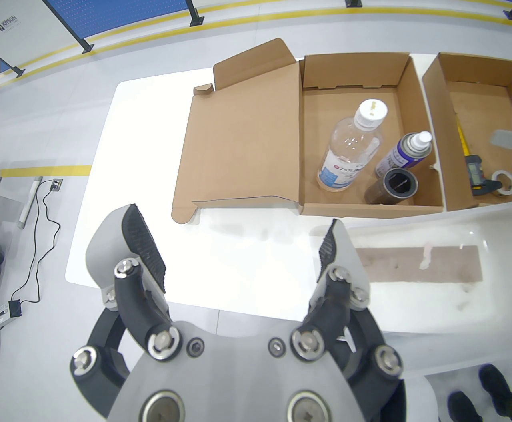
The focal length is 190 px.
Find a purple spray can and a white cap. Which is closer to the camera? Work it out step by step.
Purple spray can: at (403, 155), depth ≈ 27.9 cm
White cap: at (371, 114), depth ≈ 20.2 cm
Comparison: 20.2 < 27.9
Answer: white cap
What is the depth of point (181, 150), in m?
0.464
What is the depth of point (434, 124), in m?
0.355
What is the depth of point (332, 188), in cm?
35.2
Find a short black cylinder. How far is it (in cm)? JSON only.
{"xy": [394, 186], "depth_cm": 29.9}
